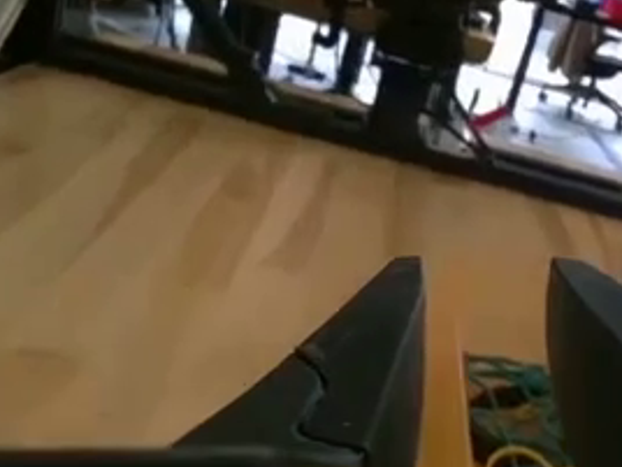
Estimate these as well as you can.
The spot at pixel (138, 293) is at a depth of 44.4 centimeters.
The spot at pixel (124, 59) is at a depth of 79.2 centimeters.
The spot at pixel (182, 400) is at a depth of 37.2 centimeters.
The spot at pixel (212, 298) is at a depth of 45.7 centimeters.
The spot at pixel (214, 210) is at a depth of 56.5 centimeters.
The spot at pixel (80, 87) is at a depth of 73.4 centimeters.
